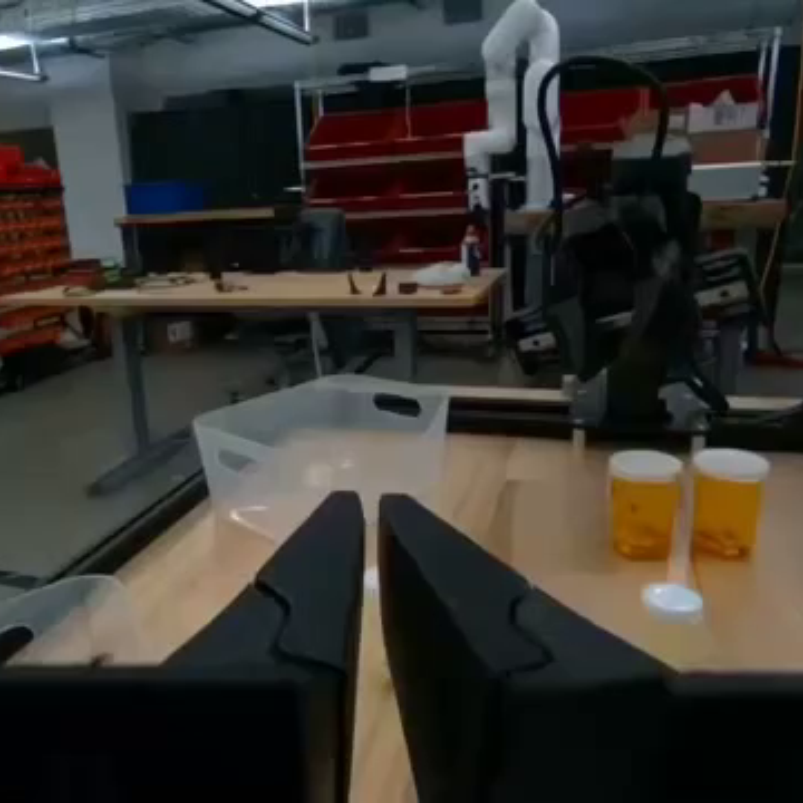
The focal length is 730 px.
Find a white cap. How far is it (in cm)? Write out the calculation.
Pixel: (674, 603)
Edge pixels: (645, 602), (701, 602)
Apparent size = 701 − 645 = 56 px
Actual size ≈ 3.3 cm
Distance from the camera = focal length × actual size ÷ apparent size = 730 × 3.3 ÷ 56 = 43.0 cm
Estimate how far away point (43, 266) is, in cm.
502.6
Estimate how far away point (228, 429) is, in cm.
62.9
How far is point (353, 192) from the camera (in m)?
4.852
